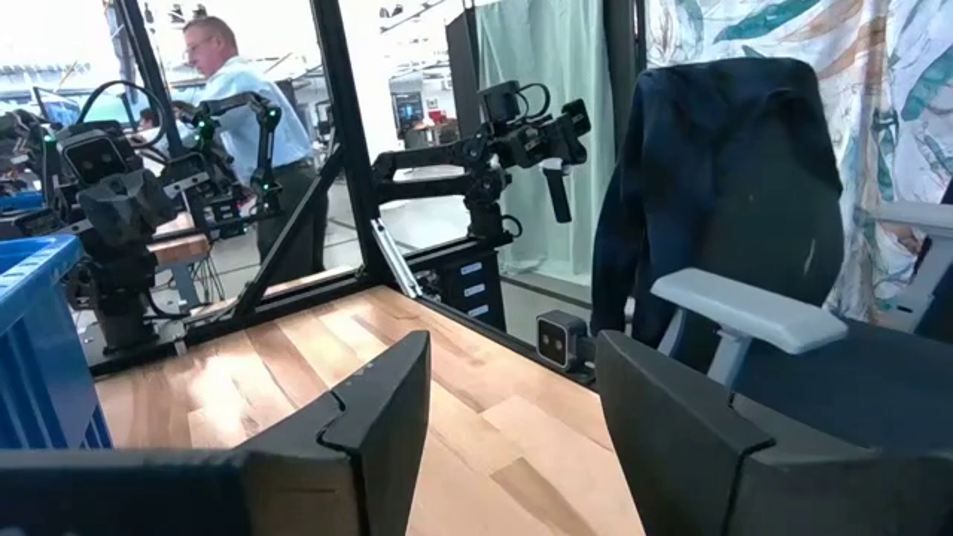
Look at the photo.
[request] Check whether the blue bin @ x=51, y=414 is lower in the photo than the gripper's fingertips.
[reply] Yes.
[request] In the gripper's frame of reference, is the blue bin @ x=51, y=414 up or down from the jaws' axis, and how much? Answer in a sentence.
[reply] The TCP, moving up or down in the gripper frame to center on the blue bin @ x=51, y=414, needs to go 13.5 cm down.
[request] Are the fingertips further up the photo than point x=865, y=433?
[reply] Yes.
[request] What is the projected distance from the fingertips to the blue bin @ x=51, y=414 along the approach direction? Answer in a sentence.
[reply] Along where the gripper points, the separation between its tips and the blue bin @ x=51, y=414 is 16.0 cm.
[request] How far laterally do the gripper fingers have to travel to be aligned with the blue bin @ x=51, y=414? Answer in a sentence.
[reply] The sideways correction needed to align the end effector with the blue bin @ x=51, y=414 is 28.7 cm left.
